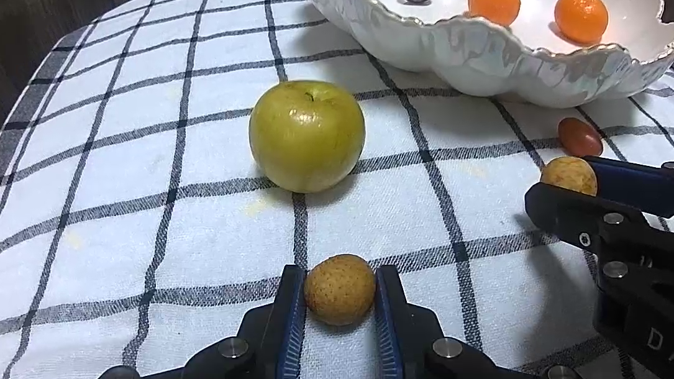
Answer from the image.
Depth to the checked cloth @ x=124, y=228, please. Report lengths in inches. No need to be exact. I'd estimate 6 in.
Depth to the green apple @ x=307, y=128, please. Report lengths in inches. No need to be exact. I'd estimate 5 in.
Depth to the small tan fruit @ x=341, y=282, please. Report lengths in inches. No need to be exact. I'd estimate 4 in.
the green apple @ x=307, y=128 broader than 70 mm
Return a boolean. False
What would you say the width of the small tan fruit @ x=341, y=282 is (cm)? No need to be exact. That'd be about 2 cm.
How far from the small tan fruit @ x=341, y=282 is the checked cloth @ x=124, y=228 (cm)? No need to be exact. Around 11 cm, point to point.
